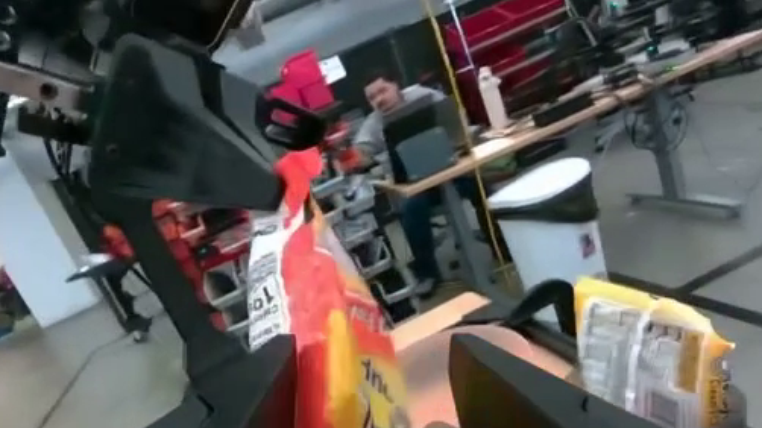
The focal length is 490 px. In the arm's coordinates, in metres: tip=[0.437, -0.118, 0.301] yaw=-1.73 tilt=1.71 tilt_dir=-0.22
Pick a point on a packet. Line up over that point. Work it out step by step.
Packet: pixel (345, 371)
Where the gripper would land: (380, 372)
Offset right in the image ≈ -0.007 m
Offset up in the image ≈ -0.006 m
Image right, in the arm's axes = (cos(yaw), sin(yaw)) = (cos(-1.73), sin(-1.73)) = (-0.159, -0.987)
Image up, in the arm's axes = (-sin(yaw), cos(yaw)) = (0.987, -0.159)
Move = offset right · image right + offset up · image up = -0.007 · (-0.159, -0.987) + (-0.006) · (0.987, -0.159) = (-0.005, 0.008) m
Goal = tip + move = (0.437, -0.118) + (-0.005, 0.008) = (0.432, -0.110) m
Distance to move = √((-0.005)² + 0.008²) = 0.009 m
Lined up before moving (within 0.02 m)? 0.009 < 0.02, so yes
